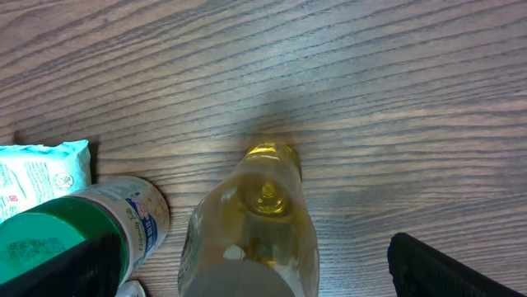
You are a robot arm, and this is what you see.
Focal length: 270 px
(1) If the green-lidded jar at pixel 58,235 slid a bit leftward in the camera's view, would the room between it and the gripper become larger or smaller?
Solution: larger
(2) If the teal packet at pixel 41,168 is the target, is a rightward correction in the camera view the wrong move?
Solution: yes
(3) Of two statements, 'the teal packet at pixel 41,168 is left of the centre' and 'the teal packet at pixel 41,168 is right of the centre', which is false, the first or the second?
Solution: the second
